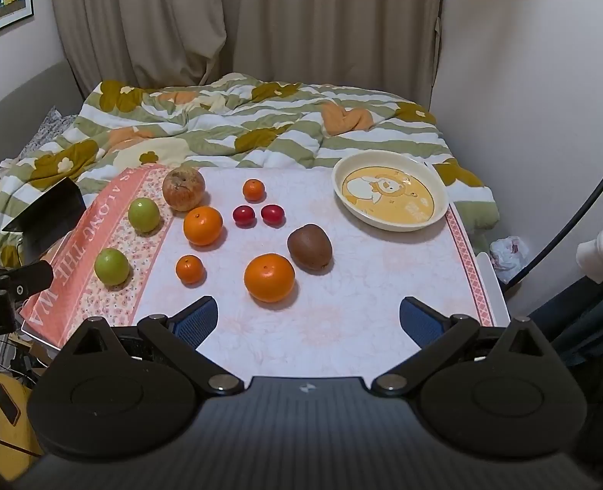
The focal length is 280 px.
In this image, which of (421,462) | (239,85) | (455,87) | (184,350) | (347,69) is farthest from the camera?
(347,69)

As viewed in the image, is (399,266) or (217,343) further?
(399,266)

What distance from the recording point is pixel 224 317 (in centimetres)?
33.1

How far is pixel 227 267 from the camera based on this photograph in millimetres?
380

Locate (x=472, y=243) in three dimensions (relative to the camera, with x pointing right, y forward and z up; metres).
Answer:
(0.471, 0.691, -0.001)

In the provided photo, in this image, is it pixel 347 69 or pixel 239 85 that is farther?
pixel 347 69

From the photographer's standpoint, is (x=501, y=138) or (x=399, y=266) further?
(x=501, y=138)

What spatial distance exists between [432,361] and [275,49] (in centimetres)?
162.7

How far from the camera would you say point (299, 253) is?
0.364 meters

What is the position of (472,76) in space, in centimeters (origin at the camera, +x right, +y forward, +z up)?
(70.8, 88.1, 68.9)

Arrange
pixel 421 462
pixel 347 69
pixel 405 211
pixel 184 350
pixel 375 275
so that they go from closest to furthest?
pixel 421 462
pixel 184 350
pixel 375 275
pixel 405 211
pixel 347 69

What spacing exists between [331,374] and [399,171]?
39.1 centimetres

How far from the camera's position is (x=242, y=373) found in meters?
0.287

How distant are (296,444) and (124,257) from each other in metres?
0.395

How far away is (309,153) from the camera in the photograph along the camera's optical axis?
861mm

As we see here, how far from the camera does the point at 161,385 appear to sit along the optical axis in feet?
0.170

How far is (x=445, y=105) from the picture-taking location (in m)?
1.154

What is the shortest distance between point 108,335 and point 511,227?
1.049 m

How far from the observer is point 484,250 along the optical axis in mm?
714

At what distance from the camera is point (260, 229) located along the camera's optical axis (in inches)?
16.68

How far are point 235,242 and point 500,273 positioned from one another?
784 millimetres

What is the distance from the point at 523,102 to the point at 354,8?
0.959 meters

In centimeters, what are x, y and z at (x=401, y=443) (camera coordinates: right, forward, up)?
(1.7, 3.9, -3.5)
